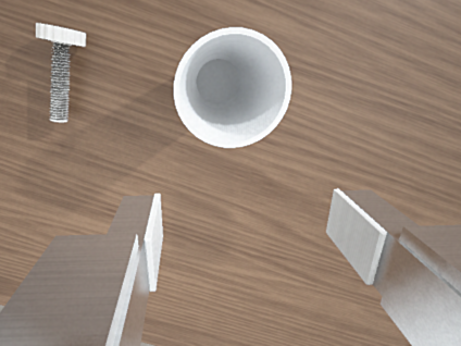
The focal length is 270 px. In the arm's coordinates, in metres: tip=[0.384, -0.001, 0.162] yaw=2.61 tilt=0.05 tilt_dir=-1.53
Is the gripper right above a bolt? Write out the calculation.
Bolt: at (60, 65)
Where the gripper would land: (214, 121)
Gap right in the image ≈ -0.137 m
Gap up in the image ≈ 0.057 m
Image right, in the arm's axes = (cos(yaw), sin(yaw)) = (cos(2.61), sin(2.61)) = (-0.862, 0.507)
Image up, in the arm's axes = (-sin(yaw), cos(yaw)) = (-0.507, -0.862)
Move = gap right · image right + gap up · image up = -0.137 · (-0.862, 0.507) + 0.057 · (-0.507, -0.862) = (0.089, -0.119) m
Target = tip + move = (0.384, -0.001) + (0.089, -0.119) = (0.473, -0.120) m
Distance to move = √(0.089² + (-0.119)²) = 0.149 m
Lined up (within 0.02 m)? 0.149 ≥ 0.02, so no
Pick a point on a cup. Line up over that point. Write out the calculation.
Cup: at (232, 87)
Where the gripper would land: (214, 121)
Gap right in the image ≈ 0.016 m
Gap up in the image ≈ 0.034 m
Image right, in the arm's axes = (cos(yaw), sin(yaw)) = (cos(2.61), sin(2.61)) = (-0.862, 0.507)
Image up, in the arm's axes = (-sin(yaw), cos(yaw)) = (-0.507, -0.862)
Move = gap right · image right + gap up · image up = 0.016 · (-0.862, 0.507) + 0.034 · (-0.507, -0.862) = (-0.031, -0.021) m
Target = tip + move = (0.384, -0.001) + (-0.031, -0.021) = (0.353, -0.022) m
Distance to move = √((-0.031)² + (-0.021)²) = 0.037 m
Lined up before moving (within 0.02 m)? 0.037 ≥ 0.02, so no
